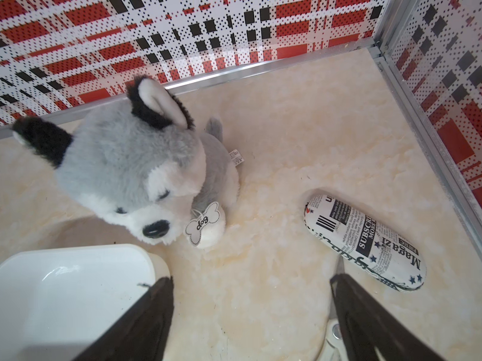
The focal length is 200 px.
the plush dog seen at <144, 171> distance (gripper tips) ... 10.9 cm.
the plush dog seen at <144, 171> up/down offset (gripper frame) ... Up: 2.6 cm.
